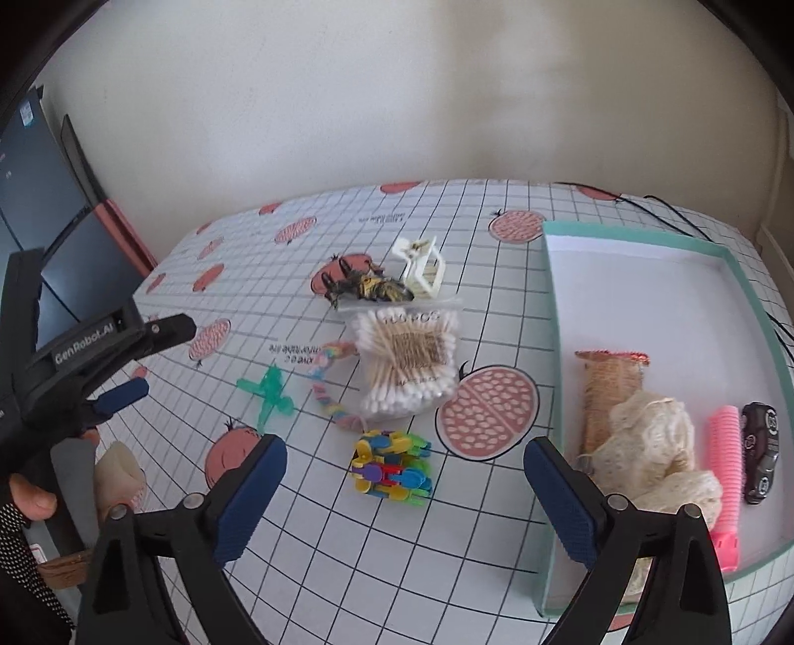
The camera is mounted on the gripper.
(1) Which has more distance from the camera: the wrapped candy at column 370, row 287 or the cotton-swab bag at column 407, row 362?
Solution: The farther one is the wrapped candy.
(2) Taking depth into account, what's the distance between the cotton-swab bag at column 407, row 362 and the wrapped candy at column 370, row 287? Answer in centimetres.
Solution: Approximately 8.9 cm.
(3) Next, the distance between the colourful clips at column 391, row 468 and the twisted strip at column 333, row 409. Answer in centimetres.
Solution: Around 8.2 cm.
(4) Can the hand, opened 7.2 cm, get around the cotton-swab bag at column 407, row 362? True or false?
Solution: true
(5) Which is the closer of the two, the colourful clips at column 391, row 468 or the box at column 645, row 297?
Solution: It's the colourful clips.
